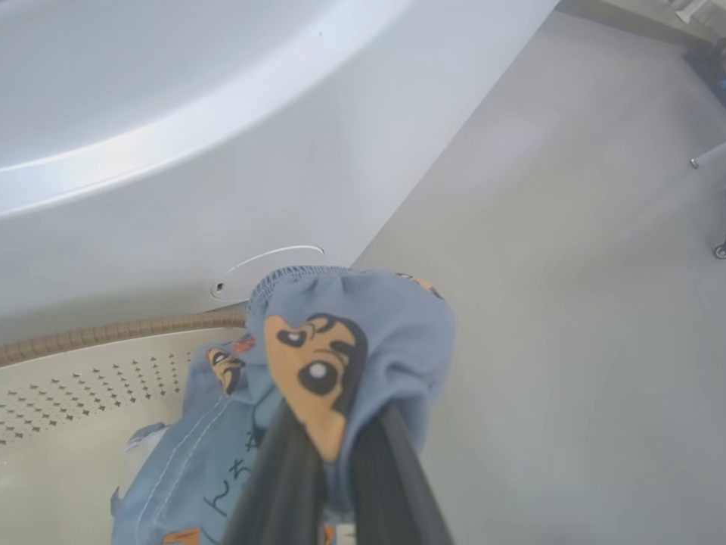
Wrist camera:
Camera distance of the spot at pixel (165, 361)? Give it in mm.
approximately 265 mm

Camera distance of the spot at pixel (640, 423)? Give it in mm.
approximately 568 mm

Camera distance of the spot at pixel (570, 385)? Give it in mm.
approximately 559 mm

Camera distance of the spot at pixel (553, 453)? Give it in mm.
approximately 488 mm

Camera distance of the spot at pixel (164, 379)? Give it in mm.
approximately 283 mm

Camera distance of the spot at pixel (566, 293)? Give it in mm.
approximately 664 mm

